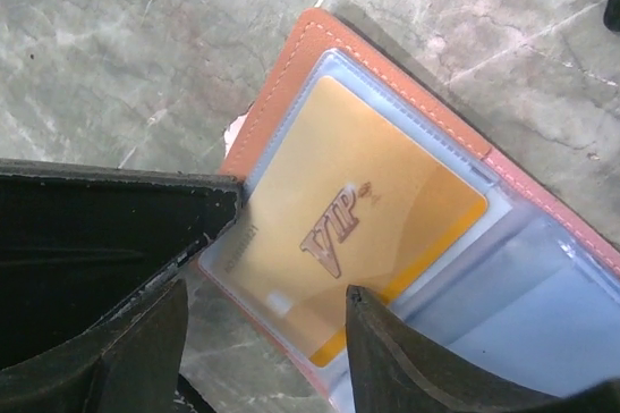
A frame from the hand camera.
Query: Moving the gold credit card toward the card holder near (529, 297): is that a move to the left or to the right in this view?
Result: Right
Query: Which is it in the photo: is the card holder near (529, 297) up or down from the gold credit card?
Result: Down
